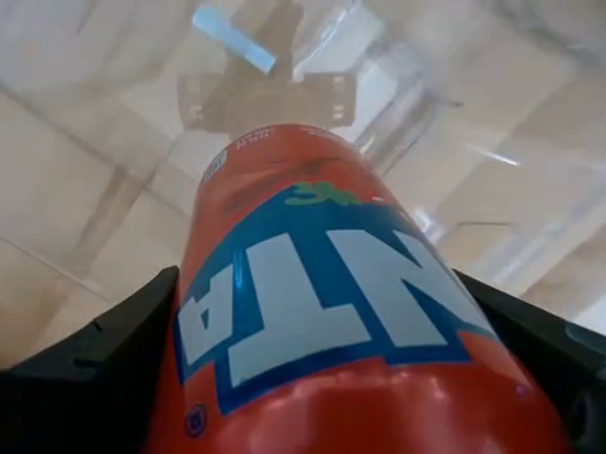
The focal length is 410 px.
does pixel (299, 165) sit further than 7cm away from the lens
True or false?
True.
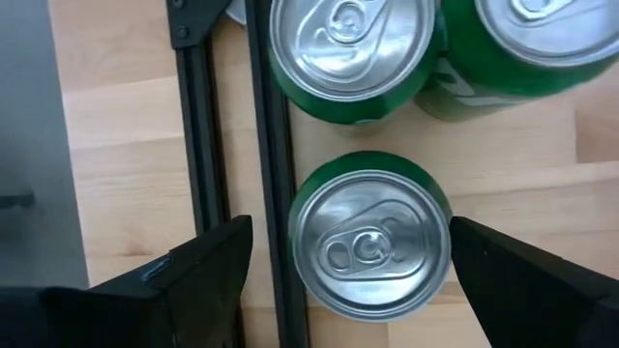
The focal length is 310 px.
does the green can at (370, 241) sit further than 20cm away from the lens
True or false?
False.
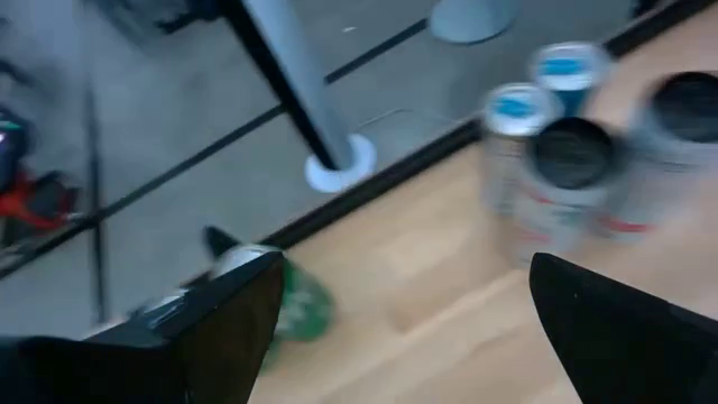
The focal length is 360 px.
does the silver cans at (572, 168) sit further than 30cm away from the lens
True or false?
False.
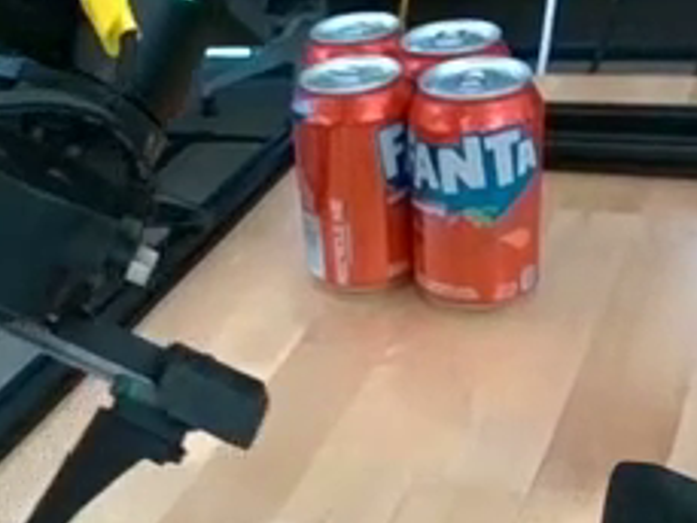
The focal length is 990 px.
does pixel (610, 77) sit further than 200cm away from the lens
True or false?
False.
